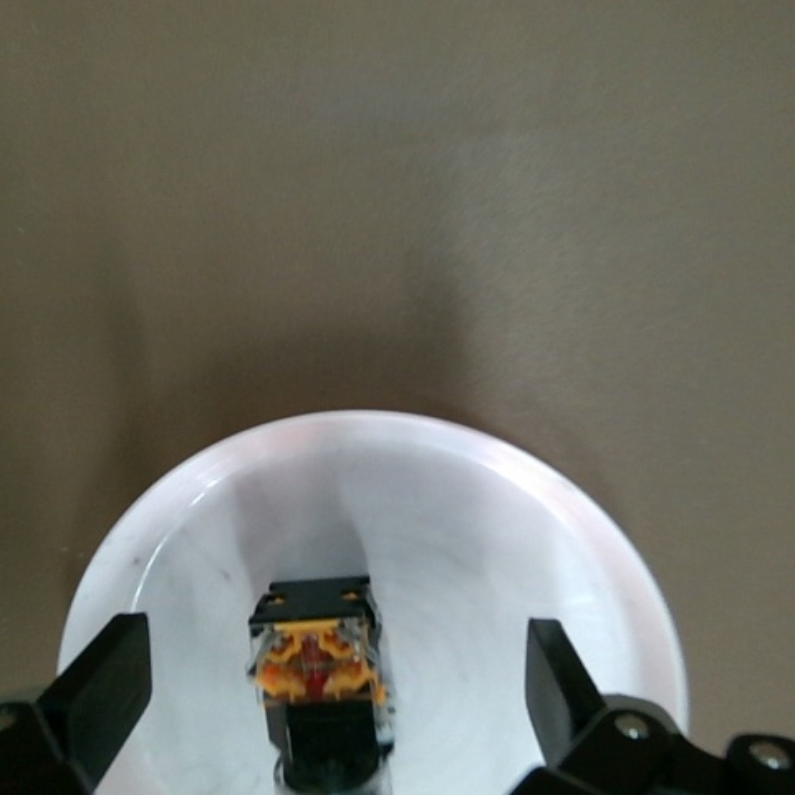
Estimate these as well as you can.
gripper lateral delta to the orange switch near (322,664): left: 0.7 centimetres
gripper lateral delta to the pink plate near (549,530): right: 5.9 centimetres
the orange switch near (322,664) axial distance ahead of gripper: 0.9 centimetres
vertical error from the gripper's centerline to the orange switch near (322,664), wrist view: down: 1.4 centimetres
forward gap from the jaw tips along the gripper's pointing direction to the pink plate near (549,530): 2.6 centimetres
